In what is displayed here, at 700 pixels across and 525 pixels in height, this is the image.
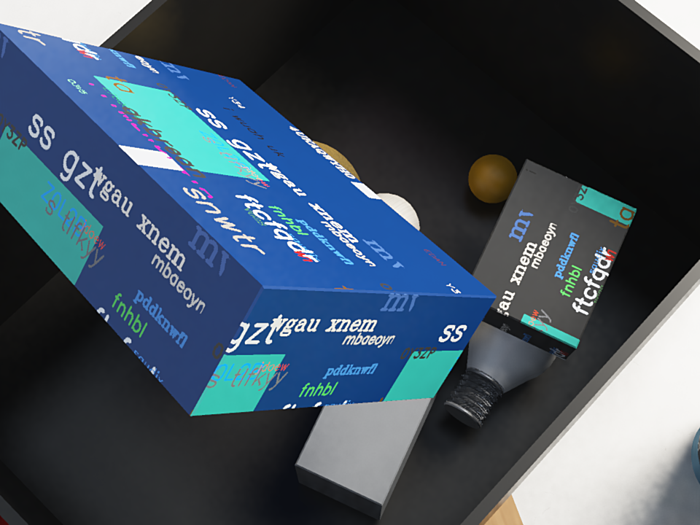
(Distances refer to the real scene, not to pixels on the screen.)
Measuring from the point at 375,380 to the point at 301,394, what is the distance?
4.6cm

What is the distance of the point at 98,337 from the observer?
2.455 feet

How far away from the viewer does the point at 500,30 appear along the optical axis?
2.462 feet

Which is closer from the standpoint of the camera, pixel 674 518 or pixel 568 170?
pixel 674 518

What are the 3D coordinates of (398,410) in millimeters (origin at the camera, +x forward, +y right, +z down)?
(673, 27, 81)

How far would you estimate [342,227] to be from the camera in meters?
0.532

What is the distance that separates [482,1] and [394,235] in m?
0.240

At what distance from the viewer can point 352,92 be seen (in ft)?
2.637

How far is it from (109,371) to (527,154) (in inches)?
11.68

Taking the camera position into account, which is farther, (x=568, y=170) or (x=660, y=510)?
(x=568, y=170)

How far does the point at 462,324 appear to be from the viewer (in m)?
0.551

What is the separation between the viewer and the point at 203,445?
726mm

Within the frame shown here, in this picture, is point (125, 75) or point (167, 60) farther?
point (167, 60)

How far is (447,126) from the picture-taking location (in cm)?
79.6

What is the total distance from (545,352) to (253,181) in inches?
9.75

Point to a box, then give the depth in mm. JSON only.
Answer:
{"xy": [550, 258], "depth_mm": 675}

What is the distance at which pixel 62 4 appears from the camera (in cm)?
83.0

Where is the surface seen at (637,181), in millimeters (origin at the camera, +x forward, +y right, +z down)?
(764, 179, -50)
